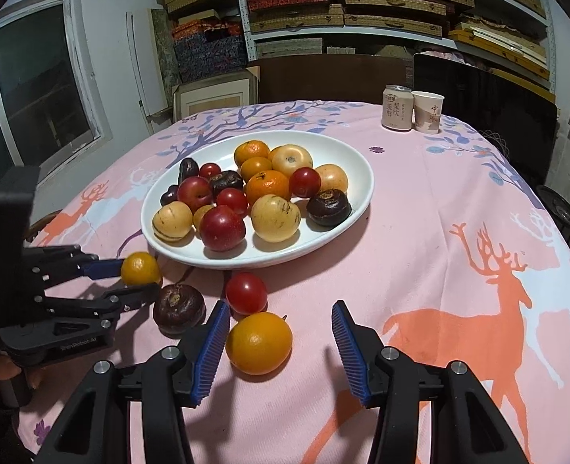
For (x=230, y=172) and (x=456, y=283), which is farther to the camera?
(x=230, y=172)

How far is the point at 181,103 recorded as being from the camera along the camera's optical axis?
1393 mm

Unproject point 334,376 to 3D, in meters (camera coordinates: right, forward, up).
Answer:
(0.030, 0.126, -0.086)

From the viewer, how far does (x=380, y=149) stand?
0.361m

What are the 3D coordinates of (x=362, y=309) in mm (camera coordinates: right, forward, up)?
(55, 160, -54)

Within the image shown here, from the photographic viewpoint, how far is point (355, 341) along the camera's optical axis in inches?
3.30

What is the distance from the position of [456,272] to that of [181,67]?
1.940 metres

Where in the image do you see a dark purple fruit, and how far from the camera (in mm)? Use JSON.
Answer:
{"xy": [179, 309], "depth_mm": 156}

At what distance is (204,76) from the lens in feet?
4.556

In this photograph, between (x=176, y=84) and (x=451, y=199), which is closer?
(x=451, y=199)

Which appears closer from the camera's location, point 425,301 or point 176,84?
point 425,301

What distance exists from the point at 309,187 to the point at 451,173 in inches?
9.16

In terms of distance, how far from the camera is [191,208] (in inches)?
9.16

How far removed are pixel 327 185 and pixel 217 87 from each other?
1.430 meters

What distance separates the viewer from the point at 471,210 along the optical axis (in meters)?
0.213

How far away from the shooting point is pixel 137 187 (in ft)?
1.146

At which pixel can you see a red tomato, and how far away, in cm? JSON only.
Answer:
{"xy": [245, 294], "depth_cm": 15.9}

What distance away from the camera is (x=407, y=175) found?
0.968 feet

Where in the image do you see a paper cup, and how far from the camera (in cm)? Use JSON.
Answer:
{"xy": [428, 111], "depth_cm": 38.8}

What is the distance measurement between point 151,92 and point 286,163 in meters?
1.620

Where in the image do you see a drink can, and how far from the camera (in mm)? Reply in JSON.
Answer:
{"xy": [397, 107], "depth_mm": 398}

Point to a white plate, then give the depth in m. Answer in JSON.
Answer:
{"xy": [344, 148], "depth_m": 0.289}
